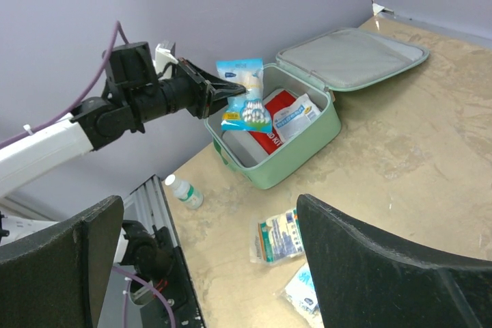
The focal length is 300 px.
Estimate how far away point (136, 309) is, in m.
0.633
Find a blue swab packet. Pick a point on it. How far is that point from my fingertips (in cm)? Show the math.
Where the fingertips would meet: at (209, 199), depth ≈ 15.0 cm
Blue swab packet: at (244, 96), depth ≈ 53.1 cm
Ahead = object depth − fingertip depth = 53.1 − 15.0 = 38.1 cm
Right of the fingertips ≈ 5.8 cm
Down from the fingertips ≈ -14.5 cm
Straight-line distance = √(ahead² + right² + down²) = √(38.1² + 5.8² + (-14.5)²) = 41.2 cm
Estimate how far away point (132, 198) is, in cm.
86.4
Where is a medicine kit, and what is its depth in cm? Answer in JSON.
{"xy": [283, 162], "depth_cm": 57.7}
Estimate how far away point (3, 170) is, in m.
0.382
